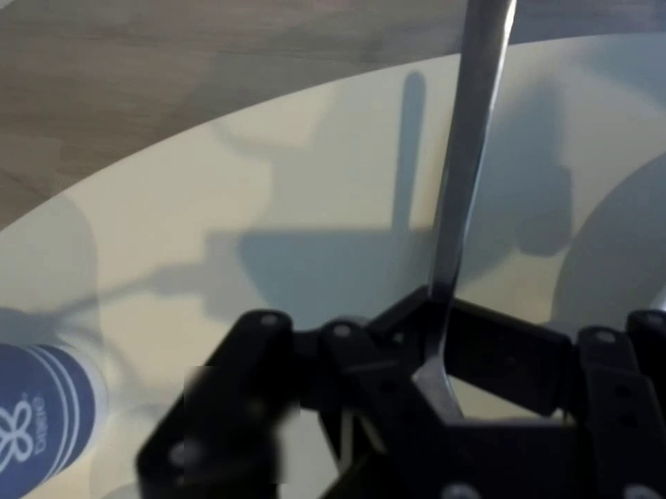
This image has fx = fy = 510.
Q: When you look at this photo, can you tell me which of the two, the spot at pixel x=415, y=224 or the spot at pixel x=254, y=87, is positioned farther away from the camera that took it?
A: spot at pixel x=254, y=87
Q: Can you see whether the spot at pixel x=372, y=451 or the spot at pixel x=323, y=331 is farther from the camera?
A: spot at pixel x=323, y=331
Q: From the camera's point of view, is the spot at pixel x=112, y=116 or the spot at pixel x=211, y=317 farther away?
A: spot at pixel x=112, y=116
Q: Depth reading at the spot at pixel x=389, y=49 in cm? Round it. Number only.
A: 106
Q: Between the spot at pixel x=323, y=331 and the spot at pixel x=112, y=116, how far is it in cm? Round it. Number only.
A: 121
